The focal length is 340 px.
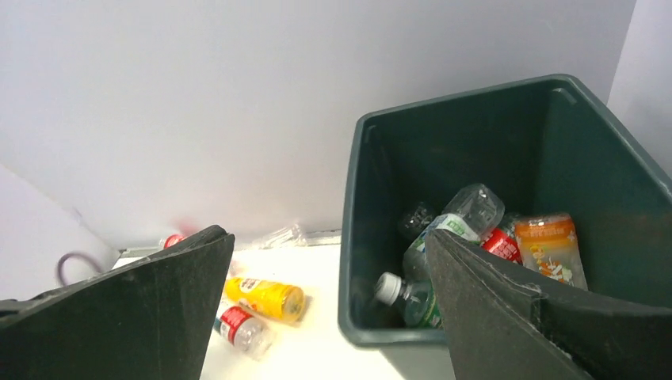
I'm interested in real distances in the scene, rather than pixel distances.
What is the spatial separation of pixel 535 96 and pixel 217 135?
52.2 centimetres

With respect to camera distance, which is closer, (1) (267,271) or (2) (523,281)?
(2) (523,281)

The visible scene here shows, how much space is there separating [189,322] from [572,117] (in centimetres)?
45.1

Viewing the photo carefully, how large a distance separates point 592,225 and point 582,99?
5.53 inches

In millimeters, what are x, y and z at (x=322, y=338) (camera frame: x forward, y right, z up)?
(631, -21, -278)

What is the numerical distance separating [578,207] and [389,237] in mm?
231

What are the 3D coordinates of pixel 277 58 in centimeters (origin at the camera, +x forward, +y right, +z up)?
(51.9, -8.5, 19.9)

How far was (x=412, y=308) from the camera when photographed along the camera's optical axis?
0.355 metres

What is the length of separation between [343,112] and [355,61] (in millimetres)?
93

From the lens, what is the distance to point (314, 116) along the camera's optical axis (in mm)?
586

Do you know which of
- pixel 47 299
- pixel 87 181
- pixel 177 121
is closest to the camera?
pixel 47 299

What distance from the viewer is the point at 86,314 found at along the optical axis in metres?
0.063

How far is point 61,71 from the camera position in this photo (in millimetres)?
591

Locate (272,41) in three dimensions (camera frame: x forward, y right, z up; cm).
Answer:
(50.3, -9.0, 21.7)

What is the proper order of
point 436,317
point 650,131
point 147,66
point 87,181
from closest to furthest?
point 436,317 → point 650,131 → point 147,66 → point 87,181

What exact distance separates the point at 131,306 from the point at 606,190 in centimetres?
42.1

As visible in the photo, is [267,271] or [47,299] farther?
[267,271]

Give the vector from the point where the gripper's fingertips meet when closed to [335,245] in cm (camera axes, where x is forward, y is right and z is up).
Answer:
(62.6, 0.8, -11.2)

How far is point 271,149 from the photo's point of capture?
2.136ft

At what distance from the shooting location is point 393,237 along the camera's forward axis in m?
0.498

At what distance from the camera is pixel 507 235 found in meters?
0.463

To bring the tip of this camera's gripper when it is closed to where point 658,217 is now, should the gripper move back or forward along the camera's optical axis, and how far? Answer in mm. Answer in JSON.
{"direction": "forward", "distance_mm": 125}

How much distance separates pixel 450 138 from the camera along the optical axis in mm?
474

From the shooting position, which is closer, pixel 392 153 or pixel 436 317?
pixel 436 317

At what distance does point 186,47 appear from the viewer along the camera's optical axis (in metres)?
0.528

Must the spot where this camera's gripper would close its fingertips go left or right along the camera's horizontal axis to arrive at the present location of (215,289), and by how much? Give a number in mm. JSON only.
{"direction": "left", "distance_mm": 42}

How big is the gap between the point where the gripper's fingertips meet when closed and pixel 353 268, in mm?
173
